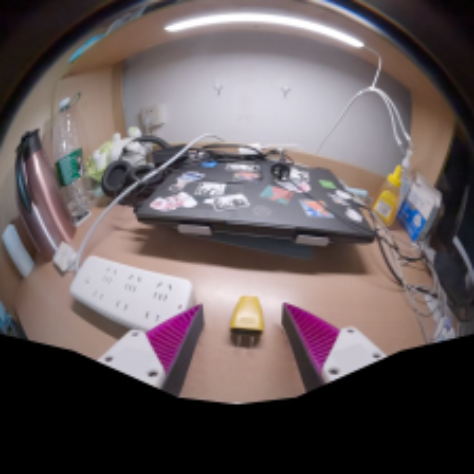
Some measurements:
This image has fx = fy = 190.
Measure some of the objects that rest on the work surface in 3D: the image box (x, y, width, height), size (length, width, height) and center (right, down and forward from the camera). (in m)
1. yellow plug adapter: [231, 296, 34, 49]; [0.044, 0.031, 0.024]; [0.010, 0.088, 0.181] m

